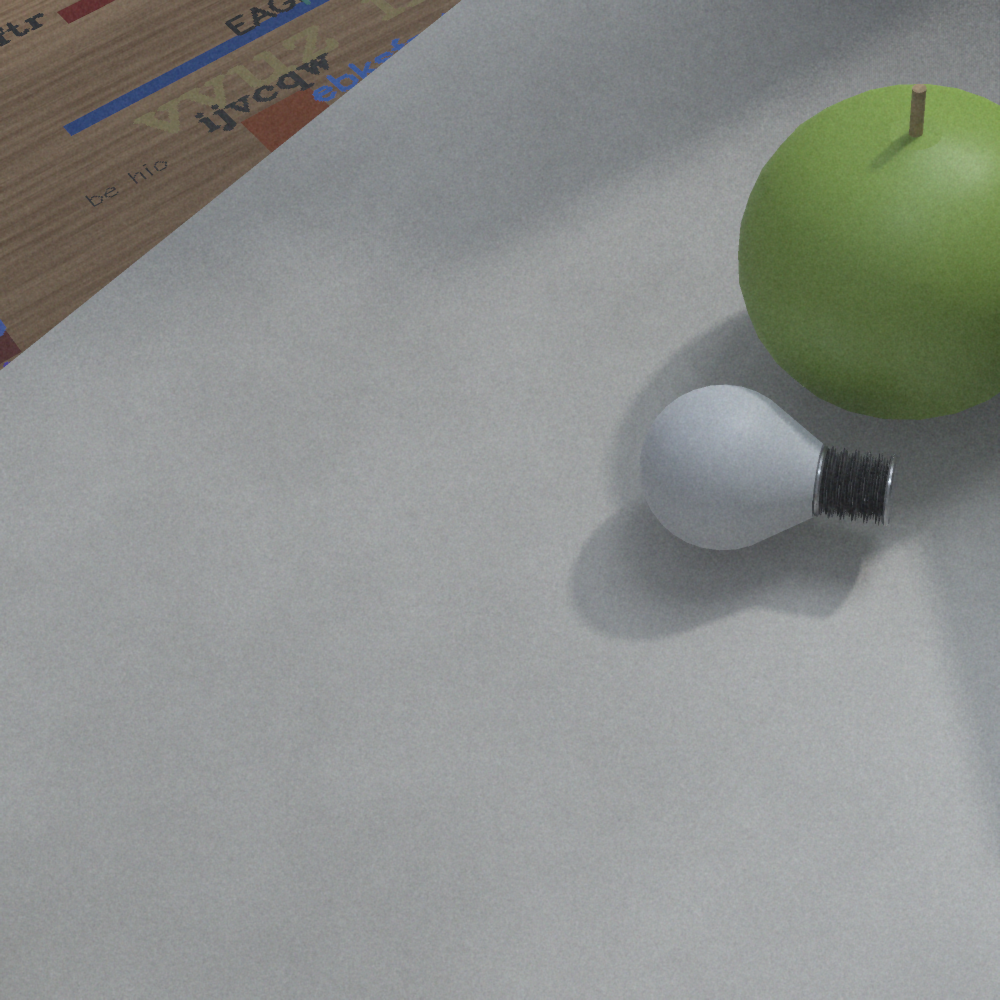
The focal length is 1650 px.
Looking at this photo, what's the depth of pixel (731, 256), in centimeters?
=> 37.5cm
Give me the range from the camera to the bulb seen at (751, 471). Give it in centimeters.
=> 30.2cm
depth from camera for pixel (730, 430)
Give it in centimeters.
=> 30.3cm
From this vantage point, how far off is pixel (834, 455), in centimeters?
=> 31.0cm
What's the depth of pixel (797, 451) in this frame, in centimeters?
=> 30.6cm
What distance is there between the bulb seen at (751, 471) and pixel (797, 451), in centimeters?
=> 1.0cm
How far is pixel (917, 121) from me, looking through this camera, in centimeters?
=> 29.8cm
